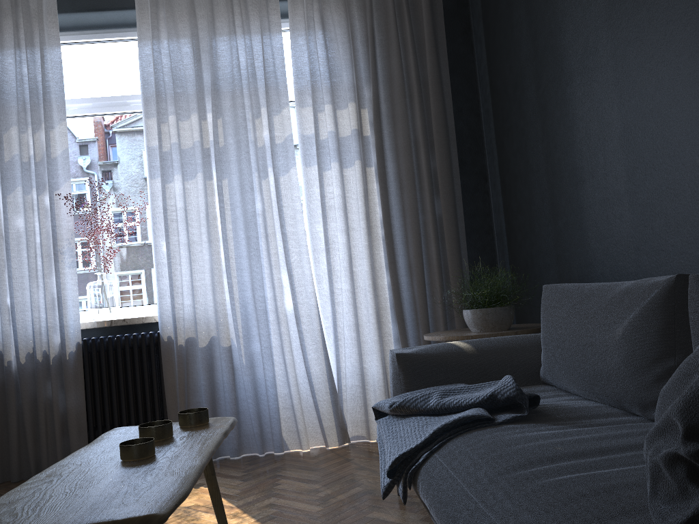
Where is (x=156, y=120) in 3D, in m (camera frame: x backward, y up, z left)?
(-3.47, 0.87, 1.11)

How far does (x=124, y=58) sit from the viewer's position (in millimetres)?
3908

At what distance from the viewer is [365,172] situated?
3.55 metres

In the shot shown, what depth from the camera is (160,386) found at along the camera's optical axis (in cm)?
353

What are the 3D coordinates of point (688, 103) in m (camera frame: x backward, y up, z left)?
(-1.86, 0.52, -1.04)

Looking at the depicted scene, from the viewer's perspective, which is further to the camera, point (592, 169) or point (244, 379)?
point (244, 379)

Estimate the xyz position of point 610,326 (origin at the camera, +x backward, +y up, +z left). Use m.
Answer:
(-1.71, -0.15, -0.74)

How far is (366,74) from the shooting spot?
3.62 metres

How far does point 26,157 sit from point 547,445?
10.5ft

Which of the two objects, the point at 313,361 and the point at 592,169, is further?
the point at 313,361

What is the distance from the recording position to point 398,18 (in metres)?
3.66

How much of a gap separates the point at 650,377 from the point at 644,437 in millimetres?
217

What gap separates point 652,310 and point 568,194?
4.17 feet

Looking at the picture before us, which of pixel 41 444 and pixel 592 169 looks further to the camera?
pixel 41 444

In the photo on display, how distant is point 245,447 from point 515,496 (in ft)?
8.15

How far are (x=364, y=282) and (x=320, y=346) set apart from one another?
451 millimetres

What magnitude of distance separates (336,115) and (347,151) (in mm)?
224

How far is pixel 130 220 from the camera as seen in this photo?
12.6 ft

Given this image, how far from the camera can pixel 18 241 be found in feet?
11.2

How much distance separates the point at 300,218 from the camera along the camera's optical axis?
353 centimetres

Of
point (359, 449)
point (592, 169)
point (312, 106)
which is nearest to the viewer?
point (592, 169)

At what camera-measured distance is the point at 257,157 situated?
350 cm

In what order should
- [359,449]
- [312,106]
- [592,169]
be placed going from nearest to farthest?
[592,169] → [359,449] → [312,106]
